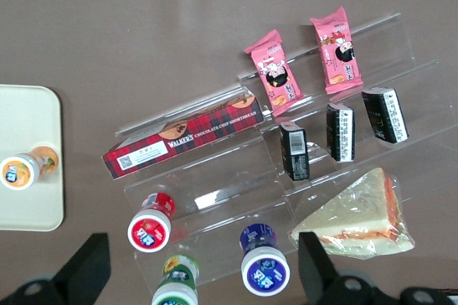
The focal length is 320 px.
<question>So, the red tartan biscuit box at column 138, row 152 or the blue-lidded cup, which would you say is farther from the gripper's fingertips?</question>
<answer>the red tartan biscuit box</answer>
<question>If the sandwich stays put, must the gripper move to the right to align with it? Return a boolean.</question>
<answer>true</answer>
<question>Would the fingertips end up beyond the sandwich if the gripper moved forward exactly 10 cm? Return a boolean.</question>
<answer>false</answer>
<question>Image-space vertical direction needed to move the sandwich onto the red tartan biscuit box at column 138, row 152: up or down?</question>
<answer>up</answer>
